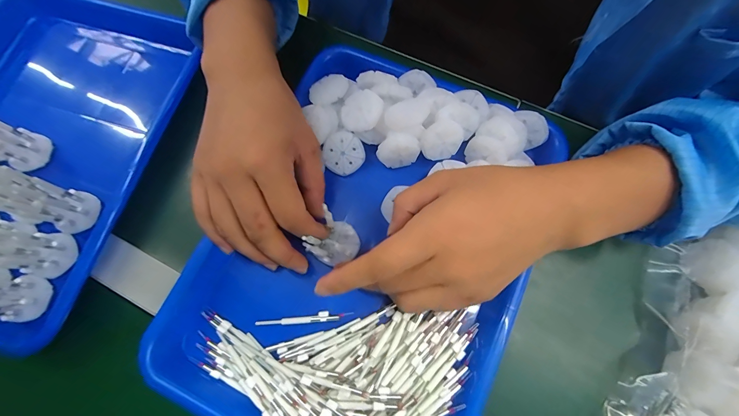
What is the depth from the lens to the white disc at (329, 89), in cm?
29.2
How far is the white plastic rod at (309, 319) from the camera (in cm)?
26.1
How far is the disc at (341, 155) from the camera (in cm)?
29.2
